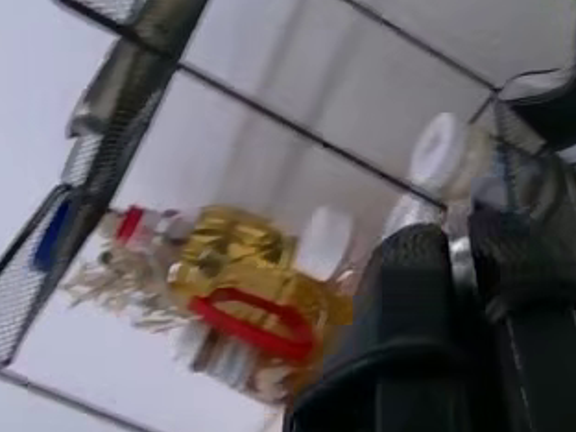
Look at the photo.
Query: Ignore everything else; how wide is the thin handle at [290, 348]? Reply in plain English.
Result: I'd put it at 3.4 centimetres.
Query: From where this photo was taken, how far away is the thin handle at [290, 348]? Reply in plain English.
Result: It's 54.7 centimetres away.
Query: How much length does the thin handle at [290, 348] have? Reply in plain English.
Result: around 9.8 centimetres
